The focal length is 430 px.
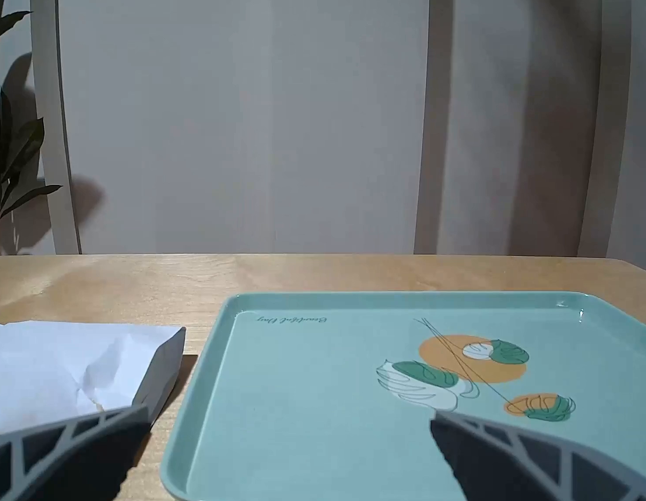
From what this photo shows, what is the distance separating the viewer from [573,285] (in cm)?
46.7

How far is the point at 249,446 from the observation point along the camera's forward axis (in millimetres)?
199

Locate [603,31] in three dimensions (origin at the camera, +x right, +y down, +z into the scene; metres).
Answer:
(1.131, -0.892, 1.623)

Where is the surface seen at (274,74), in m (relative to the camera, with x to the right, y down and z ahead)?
(-0.152, -0.575, 1.392)

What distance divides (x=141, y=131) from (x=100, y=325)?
4.837 feet

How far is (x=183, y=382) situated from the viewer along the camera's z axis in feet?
0.849

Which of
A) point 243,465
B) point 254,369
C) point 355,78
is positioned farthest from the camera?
point 355,78

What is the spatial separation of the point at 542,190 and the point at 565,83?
432mm

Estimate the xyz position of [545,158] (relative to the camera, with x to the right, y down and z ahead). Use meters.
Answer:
(0.904, -0.379, 1.734)

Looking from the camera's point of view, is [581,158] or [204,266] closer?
[204,266]

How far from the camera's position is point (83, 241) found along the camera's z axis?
1.608 metres

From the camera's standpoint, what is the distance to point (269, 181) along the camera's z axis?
162.2cm

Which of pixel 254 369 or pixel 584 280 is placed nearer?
pixel 254 369

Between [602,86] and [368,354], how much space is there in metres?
1.901

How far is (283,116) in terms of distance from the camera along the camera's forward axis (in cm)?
142.5

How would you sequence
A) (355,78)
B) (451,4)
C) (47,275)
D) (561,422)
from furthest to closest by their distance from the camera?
(451,4) > (355,78) > (47,275) > (561,422)

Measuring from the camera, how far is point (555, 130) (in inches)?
67.36

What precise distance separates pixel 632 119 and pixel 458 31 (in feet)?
2.383

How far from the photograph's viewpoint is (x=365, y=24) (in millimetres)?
1379

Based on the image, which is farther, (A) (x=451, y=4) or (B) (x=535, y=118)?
(B) (x=535, y=118)

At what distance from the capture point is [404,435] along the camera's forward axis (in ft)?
0.688

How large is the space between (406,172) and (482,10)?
71.3cm

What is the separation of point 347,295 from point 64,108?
5.214 feet
